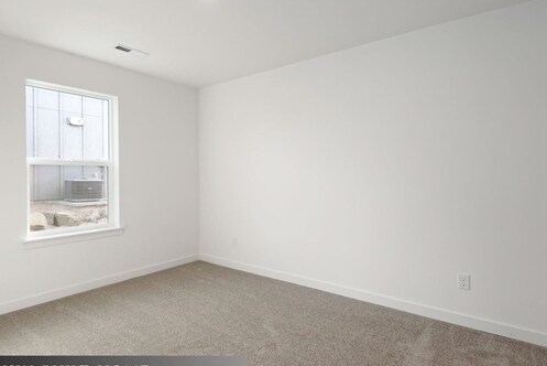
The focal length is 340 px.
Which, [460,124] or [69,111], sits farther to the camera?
[69,111]

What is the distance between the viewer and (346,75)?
3424mm

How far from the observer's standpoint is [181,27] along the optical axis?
9.04 feet

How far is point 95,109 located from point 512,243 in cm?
406

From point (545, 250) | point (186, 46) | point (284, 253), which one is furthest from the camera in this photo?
point (284, 253)

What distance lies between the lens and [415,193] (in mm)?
3067

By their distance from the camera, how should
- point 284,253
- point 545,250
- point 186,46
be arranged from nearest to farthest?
point 545,250 → point 186,46 → point 284,253

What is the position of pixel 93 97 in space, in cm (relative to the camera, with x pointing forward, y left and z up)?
(362, 200, 94)

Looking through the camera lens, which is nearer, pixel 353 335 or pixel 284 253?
pixel 353 335

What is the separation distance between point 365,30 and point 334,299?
2465 mm

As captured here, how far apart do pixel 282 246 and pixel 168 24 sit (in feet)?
8.34

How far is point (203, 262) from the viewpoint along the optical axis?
181 inches

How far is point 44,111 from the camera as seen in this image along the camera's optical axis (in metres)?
3.17

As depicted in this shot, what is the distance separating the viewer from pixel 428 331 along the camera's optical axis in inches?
108

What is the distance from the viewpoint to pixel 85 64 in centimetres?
340

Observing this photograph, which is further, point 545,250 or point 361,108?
point 361,108

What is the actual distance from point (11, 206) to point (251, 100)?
2.71 m

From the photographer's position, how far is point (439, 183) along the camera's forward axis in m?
2.95

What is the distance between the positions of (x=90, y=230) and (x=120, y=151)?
924mm

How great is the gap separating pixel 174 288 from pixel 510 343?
2.91 m

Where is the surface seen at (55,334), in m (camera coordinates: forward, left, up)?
(2.48, 1.65, -1.15)

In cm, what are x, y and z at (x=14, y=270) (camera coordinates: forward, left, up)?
(290, 232, -79)

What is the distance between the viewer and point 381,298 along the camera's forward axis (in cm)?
326
